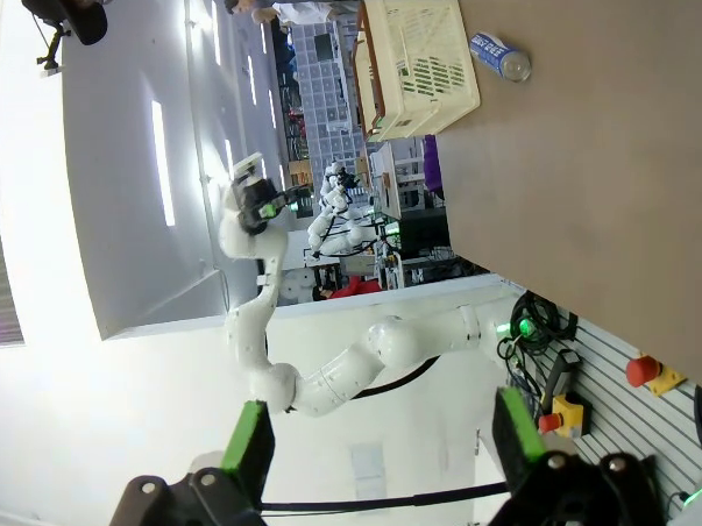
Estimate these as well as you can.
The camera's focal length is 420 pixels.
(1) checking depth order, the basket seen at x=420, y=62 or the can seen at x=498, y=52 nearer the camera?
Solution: The can.
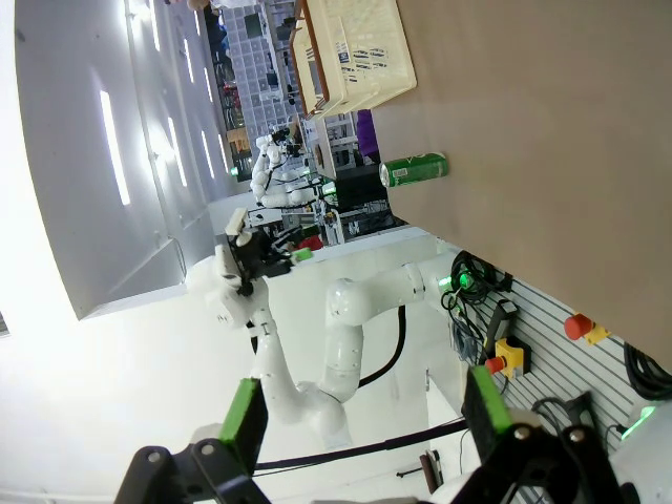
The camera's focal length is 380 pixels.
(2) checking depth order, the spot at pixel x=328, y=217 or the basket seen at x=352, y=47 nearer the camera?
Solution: The basket seen at x=352, y=47.
